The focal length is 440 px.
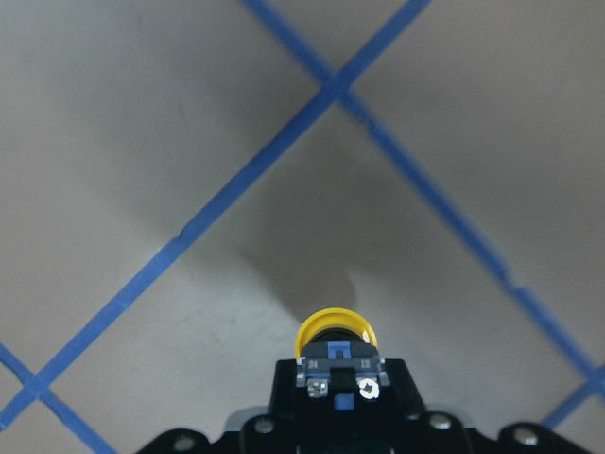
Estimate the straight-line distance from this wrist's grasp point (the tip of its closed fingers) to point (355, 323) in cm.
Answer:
4.8

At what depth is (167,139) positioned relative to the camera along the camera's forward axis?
0.803 ft

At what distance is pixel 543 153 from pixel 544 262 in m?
0.063

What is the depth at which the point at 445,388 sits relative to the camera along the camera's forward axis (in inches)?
10.41

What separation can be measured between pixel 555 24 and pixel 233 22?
17.3 centimetres

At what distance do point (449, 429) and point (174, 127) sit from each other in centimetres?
20.4

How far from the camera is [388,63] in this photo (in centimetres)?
23.9

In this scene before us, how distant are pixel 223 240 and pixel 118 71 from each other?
0.109 m

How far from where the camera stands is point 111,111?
9.55 inches

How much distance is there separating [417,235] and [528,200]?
6.6 cm

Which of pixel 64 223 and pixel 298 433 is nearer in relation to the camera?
pixel 298 433

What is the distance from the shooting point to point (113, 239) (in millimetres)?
251

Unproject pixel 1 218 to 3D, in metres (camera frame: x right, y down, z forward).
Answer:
(-0.175, -0.004, 0.249)

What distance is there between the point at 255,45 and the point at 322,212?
0.099 meters

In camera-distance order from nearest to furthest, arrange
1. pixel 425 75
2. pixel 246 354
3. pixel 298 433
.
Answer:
pixel 298 433
pixel 425 75
pixel 246 354

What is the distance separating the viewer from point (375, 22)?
0.236 meters

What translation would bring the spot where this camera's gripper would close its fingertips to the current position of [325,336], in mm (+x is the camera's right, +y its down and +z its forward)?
(-3, -9, 35)

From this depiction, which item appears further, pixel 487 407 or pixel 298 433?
pixel 487 407

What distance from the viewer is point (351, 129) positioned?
0.801ft

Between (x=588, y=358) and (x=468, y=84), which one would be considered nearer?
(x=468, y=84)

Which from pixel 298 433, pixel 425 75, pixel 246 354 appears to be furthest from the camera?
pixel 246 354

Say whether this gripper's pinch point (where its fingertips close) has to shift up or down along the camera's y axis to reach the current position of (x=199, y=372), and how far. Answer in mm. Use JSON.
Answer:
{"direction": "down", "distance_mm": 29}

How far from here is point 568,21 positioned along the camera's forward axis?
0.234 m

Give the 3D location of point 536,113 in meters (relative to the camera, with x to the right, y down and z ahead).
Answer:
(0.127, -0.062, 0.242)

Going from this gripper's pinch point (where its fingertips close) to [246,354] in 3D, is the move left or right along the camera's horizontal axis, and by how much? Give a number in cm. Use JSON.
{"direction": "left", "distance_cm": 4.8}

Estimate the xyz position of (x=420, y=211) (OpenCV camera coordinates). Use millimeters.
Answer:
(65, -9, 250)

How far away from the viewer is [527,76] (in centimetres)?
23.9
